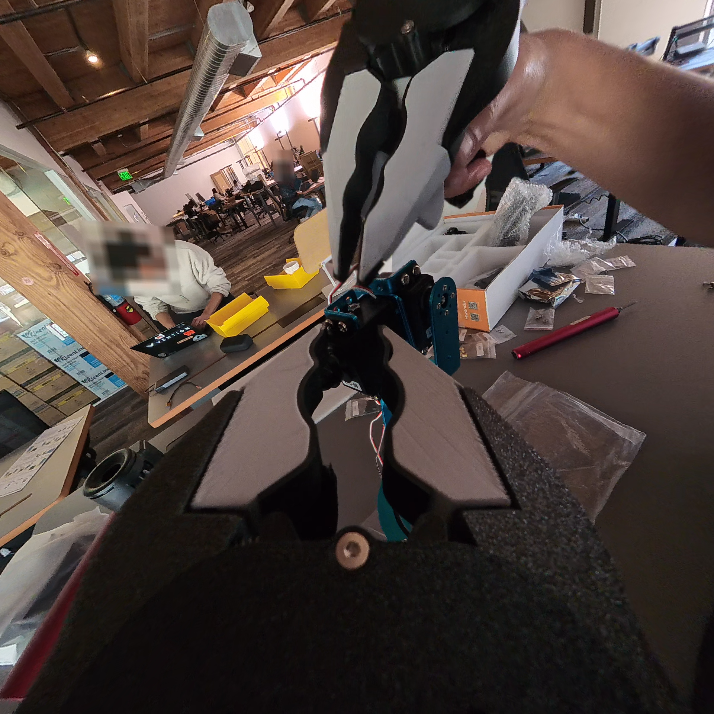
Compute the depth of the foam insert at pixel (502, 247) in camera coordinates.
63.5 cm.

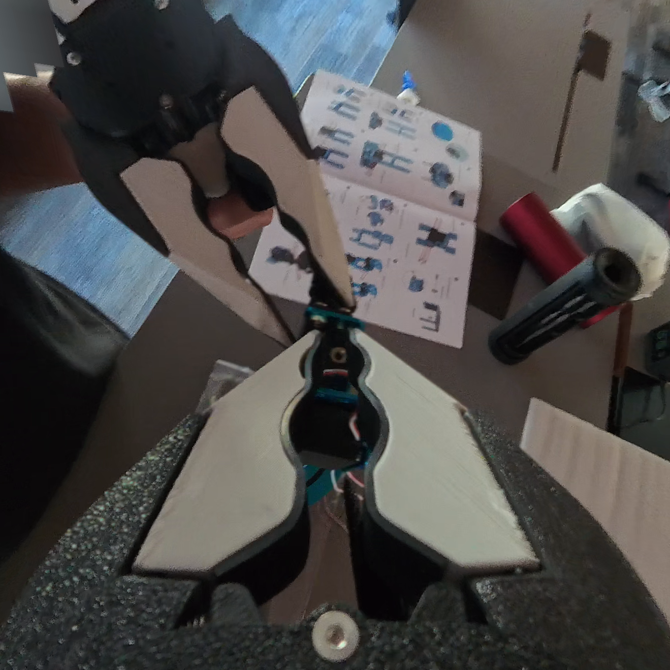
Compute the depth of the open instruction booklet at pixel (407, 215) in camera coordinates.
60.0 cm.

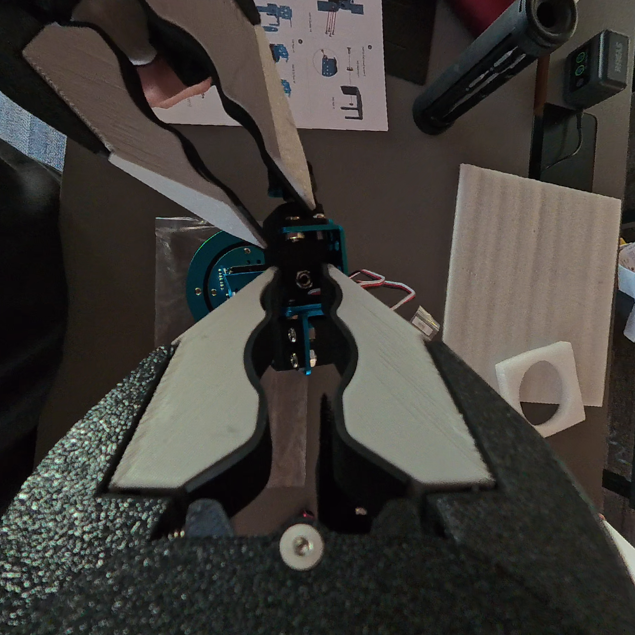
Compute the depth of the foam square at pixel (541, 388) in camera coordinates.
54.8 cm.

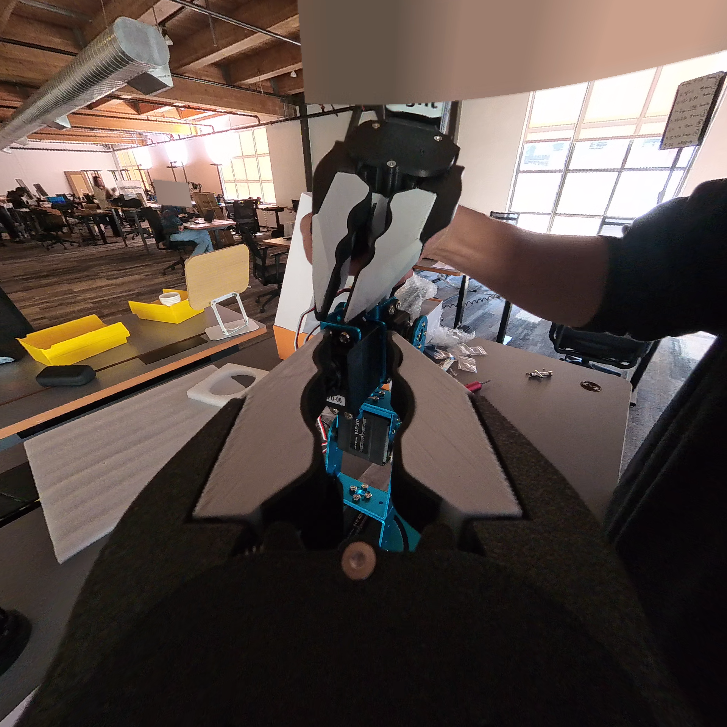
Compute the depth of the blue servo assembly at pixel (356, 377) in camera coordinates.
15.9 cm.

